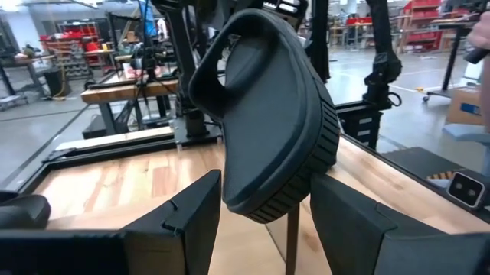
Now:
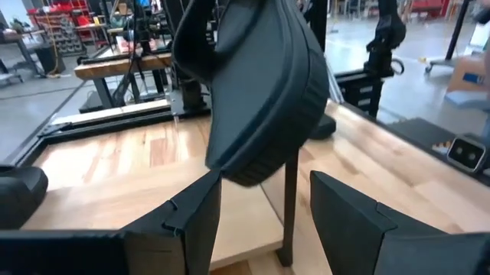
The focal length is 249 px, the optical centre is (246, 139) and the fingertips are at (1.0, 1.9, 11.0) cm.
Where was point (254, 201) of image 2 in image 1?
[256, 236]
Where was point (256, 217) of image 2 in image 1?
[257, 252]
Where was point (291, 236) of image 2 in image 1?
[293, 269]
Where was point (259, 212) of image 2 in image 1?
[261, 248]
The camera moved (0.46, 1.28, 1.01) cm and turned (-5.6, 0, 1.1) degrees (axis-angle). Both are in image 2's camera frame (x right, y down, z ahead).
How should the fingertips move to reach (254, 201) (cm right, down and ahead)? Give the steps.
Match in image 1: (256, 236)
Lens distortion: small
Without the rotation = (256, 236) rotated by (5.6, 0, -1.1) degrees = (257, 209)
Parallax in y = 209 - 201 = 8 px, too small to triangulate
Depth ≈ 32.1 cm
Right of the camera = (x - centre x) × depth / focal length = (254 - 246) × 32.1 / 249 = 1.0 cm
Down from the camera = (y - centre y) × depth / focal length = (201 - 139) × 32.1 / 249 = 8.0 cm
Offset = (right, down, depth) - fingertips = (1.0, 8.0, 32.1) - (1.0, 1.9, 11.0) = (0.0, 6.1, 21.1) cm
Between the fingers? no
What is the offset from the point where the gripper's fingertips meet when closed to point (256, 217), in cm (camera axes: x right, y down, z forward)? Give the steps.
Match in image 1: (257, 252)
Lens distortion: small
Without the rotation = (257, 252) rotated by (5.6, 0, -1.1) degrees = (258, 224)
Parallax in y = 224 - 217 = 7 px, too small to triangulate
Depth ≈ 29.7 cm
Right of the camera = (x - centre x) × depth / focal length = (256 - 246) × 29.7 / 249 = 1.2 cm
Down from the camera = (y - centre y) × depth / focal length = (217 - 139) × 29.7 / 249 = 9.3 cm
Offset = (right, down, depth) - fingertips = (1.2, 9.3, 29.7) - (1.0, 1.9, 11.0) = (0.2, 7.4, 18.7) cm
Between the fingers? no
